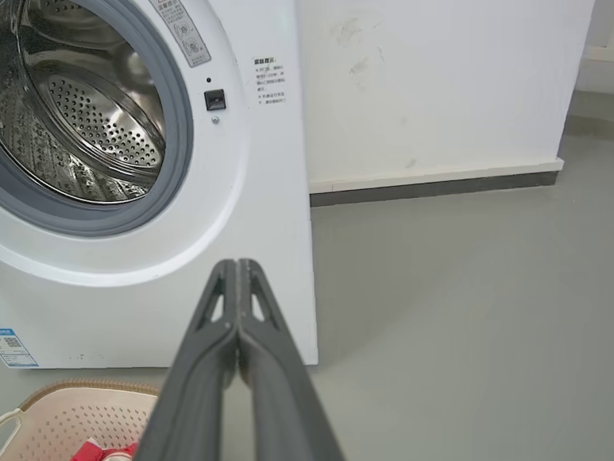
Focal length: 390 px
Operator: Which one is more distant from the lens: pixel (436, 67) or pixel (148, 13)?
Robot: Pixel (436, 67).
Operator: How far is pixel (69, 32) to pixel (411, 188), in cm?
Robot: 92.4cm.
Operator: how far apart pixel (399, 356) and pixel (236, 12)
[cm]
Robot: 60.9cm.
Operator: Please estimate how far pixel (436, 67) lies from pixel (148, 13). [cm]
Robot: 78.0cm.
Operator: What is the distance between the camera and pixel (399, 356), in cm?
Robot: 73.2cm.
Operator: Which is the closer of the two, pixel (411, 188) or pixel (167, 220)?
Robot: Pixel (167, 220).
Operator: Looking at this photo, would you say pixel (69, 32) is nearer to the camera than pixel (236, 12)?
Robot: No.
